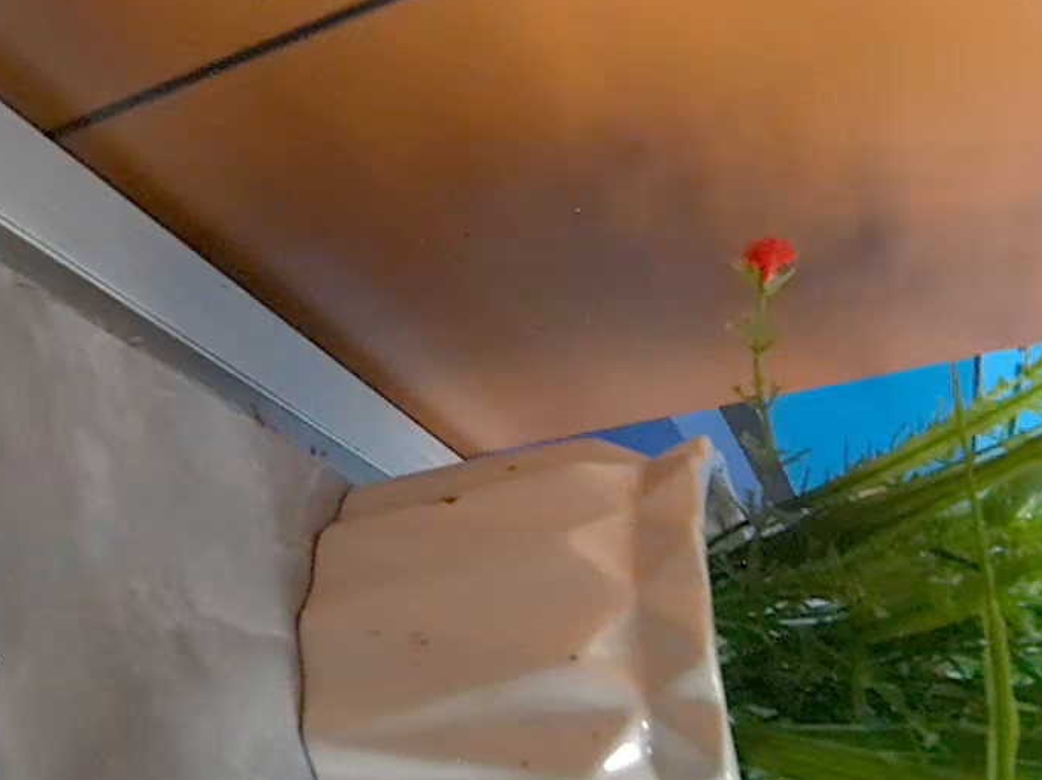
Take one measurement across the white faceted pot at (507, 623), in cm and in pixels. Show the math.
Actual size ~ 7.9 cm
Edge pixels: (304, 733), (716, 666)
Size in the image = sqrt((716 - 304)**2 + (733 - 666)**2) = 417 px
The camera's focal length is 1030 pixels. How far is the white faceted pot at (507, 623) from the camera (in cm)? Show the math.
Distance = focal length * actual size / size in the image = 1030 * 7.9 / 417 = 19.5 cm
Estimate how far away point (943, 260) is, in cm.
25.5
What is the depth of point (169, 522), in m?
0.179
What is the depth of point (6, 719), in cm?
14.0
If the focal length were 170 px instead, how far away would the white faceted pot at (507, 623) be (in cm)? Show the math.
Distance = focal length * actual size / size in the image = 170 * 7.9 / 417 = 3.2 cm
